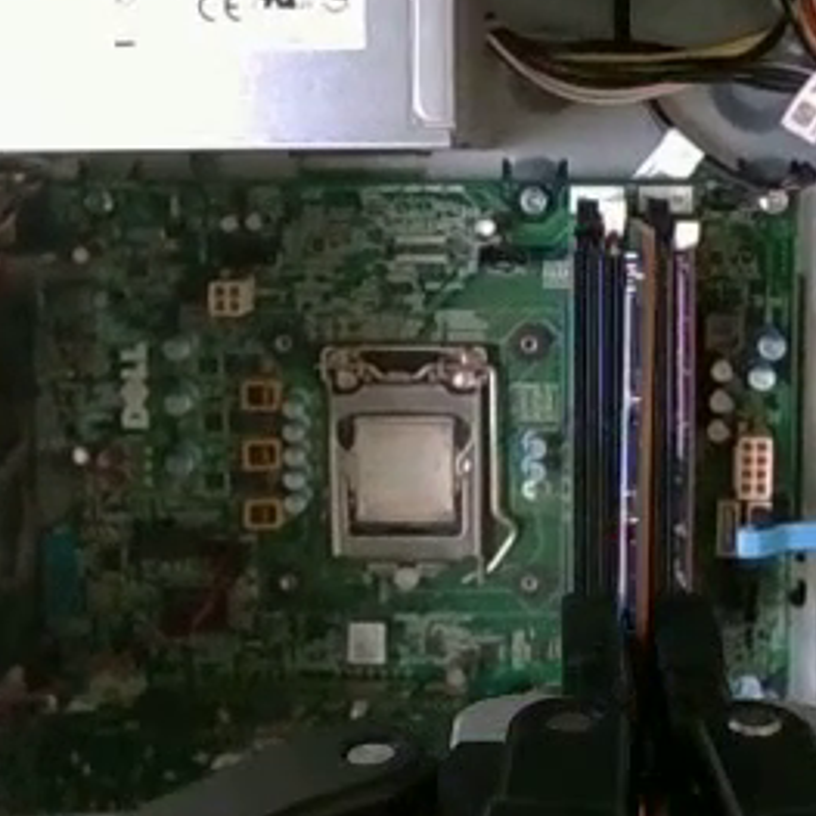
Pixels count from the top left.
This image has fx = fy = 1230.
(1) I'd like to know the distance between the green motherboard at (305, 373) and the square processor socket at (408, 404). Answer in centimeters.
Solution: 3.3 cm
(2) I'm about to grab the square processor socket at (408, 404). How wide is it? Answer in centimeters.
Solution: 4.9 cm
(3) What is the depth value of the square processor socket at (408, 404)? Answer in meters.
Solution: 0.371 m
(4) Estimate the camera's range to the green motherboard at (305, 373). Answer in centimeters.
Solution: 37.5 cm
